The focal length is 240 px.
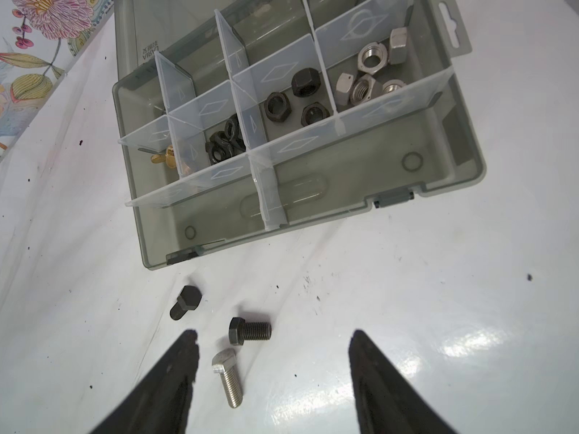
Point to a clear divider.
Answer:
(195,112)

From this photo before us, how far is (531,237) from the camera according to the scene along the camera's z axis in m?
0.194

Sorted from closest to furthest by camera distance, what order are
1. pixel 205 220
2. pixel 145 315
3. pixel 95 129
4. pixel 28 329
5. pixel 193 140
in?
pixel 193 140 → pixel 205 220 → pixel 145 315 → pixel 95 129 → pixel 28 329

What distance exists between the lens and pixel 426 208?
213mm

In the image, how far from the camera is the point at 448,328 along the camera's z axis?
0.211 meters

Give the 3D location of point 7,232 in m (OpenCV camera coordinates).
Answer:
(-0.517, 0.027, 0.409)

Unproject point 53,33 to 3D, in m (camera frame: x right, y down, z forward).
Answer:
(-0.364, -0.262, 0.337)

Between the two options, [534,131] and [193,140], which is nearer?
[534,131]

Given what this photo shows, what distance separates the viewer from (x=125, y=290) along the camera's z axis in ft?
1.050

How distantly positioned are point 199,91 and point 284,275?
0.220 m

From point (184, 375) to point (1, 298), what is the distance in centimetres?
60.4

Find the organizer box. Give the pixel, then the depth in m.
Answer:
(364,169), 0.226 m

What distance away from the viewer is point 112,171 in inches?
12.86

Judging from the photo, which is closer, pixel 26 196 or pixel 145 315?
pixel 145 315

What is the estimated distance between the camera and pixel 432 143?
0.209 m

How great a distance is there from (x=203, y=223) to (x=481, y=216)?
0.863 ft

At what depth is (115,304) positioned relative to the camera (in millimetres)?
325

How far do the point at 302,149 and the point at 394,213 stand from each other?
0.097 metres

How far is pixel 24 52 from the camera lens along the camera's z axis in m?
0.337
